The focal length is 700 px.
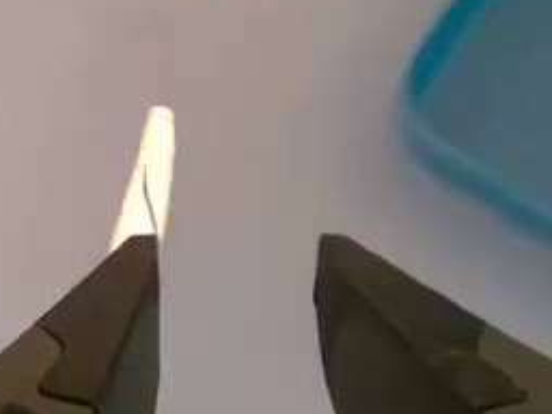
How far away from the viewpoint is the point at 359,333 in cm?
9.2

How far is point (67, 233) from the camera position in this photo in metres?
0.272

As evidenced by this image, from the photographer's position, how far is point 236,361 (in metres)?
0.266

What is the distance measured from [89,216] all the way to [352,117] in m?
0.109

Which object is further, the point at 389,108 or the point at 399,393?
the point at 389,108

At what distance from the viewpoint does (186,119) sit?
0.894ft

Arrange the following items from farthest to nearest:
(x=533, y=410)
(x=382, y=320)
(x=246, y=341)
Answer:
(x=246, y=341) > (x=382, y=320) > (x=533, y=410)

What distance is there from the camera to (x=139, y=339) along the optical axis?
2.92 inches

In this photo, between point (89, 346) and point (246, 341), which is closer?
point (89, 346)

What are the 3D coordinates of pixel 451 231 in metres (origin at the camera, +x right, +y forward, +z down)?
(0.062, 0.265, 0.008)

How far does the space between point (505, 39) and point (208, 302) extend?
0.146m

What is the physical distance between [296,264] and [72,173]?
0.096m

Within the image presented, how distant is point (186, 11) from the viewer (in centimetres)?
27.5

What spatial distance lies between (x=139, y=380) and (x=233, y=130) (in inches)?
7.95

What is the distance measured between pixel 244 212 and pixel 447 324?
0.194m

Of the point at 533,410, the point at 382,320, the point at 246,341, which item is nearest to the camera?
the point at 533,410

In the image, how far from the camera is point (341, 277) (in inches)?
3.75

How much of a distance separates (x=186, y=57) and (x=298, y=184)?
67 millimetres

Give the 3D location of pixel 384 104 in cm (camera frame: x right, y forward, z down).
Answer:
(4.0, 26.9, -3.9)

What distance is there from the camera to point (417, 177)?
10.50 inches

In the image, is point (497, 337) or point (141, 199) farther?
point (141, 199)

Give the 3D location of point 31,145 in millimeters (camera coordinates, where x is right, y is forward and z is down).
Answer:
(-101, 275, -25)

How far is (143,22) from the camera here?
0.276 meters
